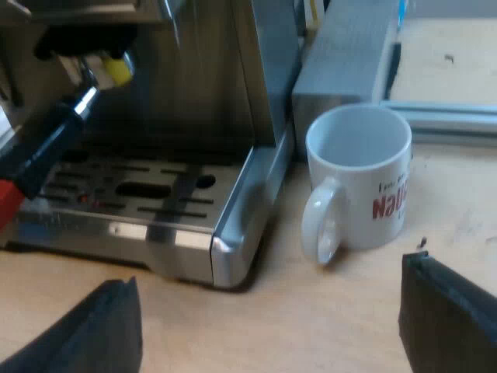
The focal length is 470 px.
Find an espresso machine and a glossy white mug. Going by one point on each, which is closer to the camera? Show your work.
Espresso machine: at (151, 102), depth ≈ 46.2 cm
Glossy white mug: at (358, 143), depth ≈ 41.9 cm
Comparison: 41.9 < 46.2
Answer: glossy white mug
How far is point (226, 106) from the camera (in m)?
0.44
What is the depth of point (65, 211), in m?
0.43
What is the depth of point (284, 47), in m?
0.45
